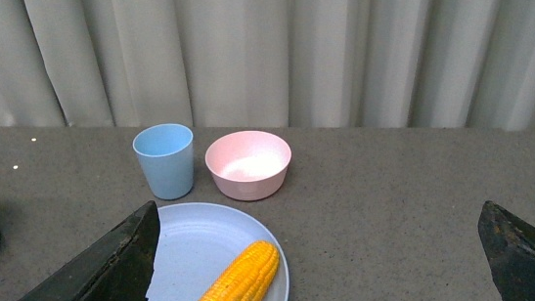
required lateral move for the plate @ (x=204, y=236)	Left.
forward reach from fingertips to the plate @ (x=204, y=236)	263 mm.
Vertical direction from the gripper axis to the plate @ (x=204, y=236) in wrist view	Down.
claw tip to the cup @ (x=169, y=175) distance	443 mm.
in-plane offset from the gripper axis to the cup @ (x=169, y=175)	155 mm left, 247 mm down.
